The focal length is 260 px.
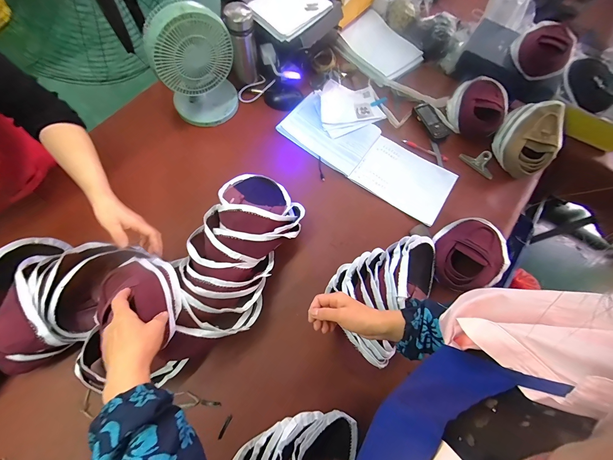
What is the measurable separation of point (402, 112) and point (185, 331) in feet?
3.227

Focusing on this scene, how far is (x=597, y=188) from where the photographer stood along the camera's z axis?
1.112 meters

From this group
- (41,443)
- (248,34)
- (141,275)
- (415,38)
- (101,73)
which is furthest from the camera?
(415,38)

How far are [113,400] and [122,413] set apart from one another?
0.026 m

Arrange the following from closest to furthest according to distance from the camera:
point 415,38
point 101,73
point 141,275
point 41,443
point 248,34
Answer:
point 141,275 < point 41,443 < point 248,34 < point 101,73 < point 415,38

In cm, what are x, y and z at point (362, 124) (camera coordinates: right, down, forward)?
(19.2, -36.1, 89.5)

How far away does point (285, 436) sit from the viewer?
0.509 meters

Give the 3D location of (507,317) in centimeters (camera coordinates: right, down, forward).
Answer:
(21.3, 9.3, 27.8)

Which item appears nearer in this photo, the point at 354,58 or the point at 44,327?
the point at 44,327

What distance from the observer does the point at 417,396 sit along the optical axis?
28.6cm

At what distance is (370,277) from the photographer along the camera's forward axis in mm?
611

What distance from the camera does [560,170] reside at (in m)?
1.075

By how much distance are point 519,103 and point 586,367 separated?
45.57 inches

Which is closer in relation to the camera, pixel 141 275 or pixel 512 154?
pixel 141 275

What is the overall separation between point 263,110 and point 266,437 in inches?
36.38

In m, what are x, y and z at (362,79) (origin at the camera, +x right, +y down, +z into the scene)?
(0.216, -0.577, 1.008)

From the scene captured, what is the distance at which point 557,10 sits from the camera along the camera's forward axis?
53.68 inches

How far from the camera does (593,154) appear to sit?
39.72 inches

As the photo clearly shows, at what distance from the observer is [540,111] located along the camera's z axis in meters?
0.820

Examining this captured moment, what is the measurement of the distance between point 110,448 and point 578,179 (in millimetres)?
1639

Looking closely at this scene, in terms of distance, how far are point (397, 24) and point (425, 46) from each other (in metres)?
0.189

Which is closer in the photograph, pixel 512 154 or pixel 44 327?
pixel 44 327

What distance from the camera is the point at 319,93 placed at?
0.933 m
